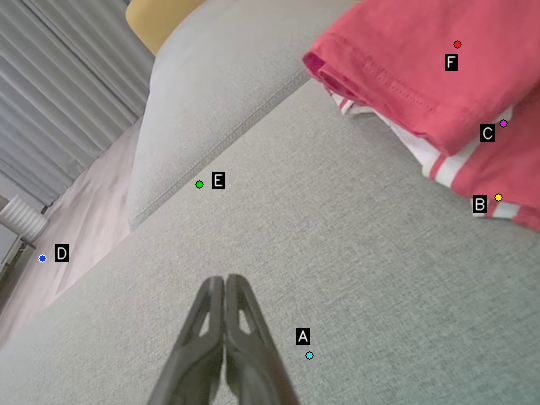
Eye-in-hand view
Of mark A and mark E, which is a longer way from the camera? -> mark E
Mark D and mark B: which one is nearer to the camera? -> mark B
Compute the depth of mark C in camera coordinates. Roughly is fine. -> 18 cm
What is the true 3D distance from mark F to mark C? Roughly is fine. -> 5 cm
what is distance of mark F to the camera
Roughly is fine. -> 20 cm
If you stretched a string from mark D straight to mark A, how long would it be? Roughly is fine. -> 287 cm
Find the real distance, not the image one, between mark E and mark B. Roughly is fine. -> 30 cm
